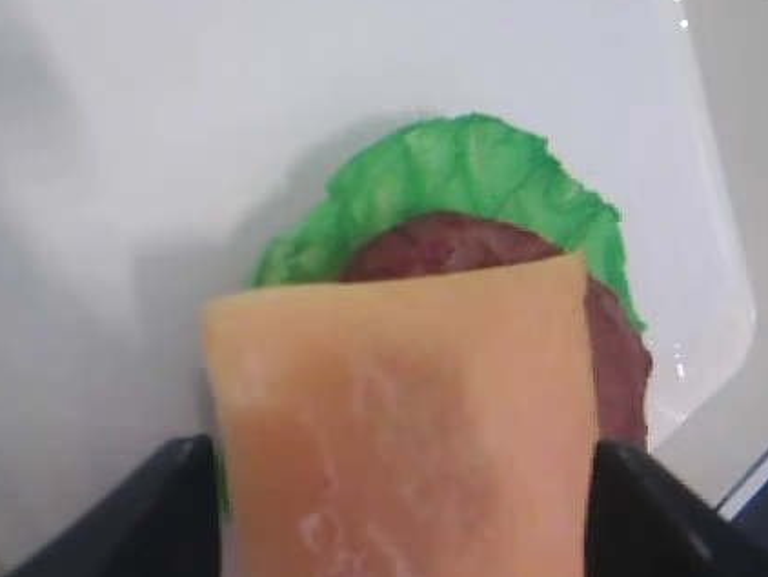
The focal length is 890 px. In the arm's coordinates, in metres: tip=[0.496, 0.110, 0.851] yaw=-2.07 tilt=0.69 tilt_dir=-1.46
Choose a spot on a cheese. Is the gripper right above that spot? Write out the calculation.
Cheese: pixel (406, 423)
Going straight down, the gripper lands at: (332, 452)
Gap right in the picture ~ 0.013 m
Gap up in the picture ~ 0.004 m
Picture right, in the arm's axes = (cos(yaw), sin(yaw)) = (cos(-2.07), sin(-2.07)) = (-0.479, -0.878)
Picture up, in the arm's axes = (-sin(yaw), cos(yaw)) = (0.878, -0.479)
Move = gap right * picture right + gap up * picture up = 0.013 * (-0.479, -0.878) + 0.004 * (0.878, -0.479) = (-0.003, -0.013) m
Goal = tip + move = (0.496, 0.110) + (-0.003, -0.013) = (0.493, 0.097) m
Length of the move = sqrt((-0.003)**2 + (-0.013)**2) = 0.013 m
Lined up (within 0.02 m)? 0.013 < 0.02, so yes
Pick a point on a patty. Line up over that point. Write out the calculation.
Patty: pixel (430, 244)
Going straight down, the gripper lands at: (332, 452)
Gap right in the picture ~ 0.028 m
Gap up in the picture ~ 0.032 m
Picture right, in the arm's axes = (cos(yaw), sin(yaw)) = (cos(-2.07), sin(-2.07)) = (-0.479, -0.878)
Picture up, in the arm's axes = (-sin(yaw), cos(yaw)) = (0.878, -0.479)
Move = gap right * picture right + gap up * picture up = 0.028 * (-0.479, -0.878) + 0.032 * (0.878, -0.479) = (0.015, -0.040) m
Goal = tip + move = (0.496, 0.110) + (0.015, -0.040) = (0.511, 0.070) m
Length of the move = sqrt(0.015**2 + (-0.040)**2) = 0.043 m
Lined up before moving (within 0.02 m)? 0.043 >= 0.02, so no
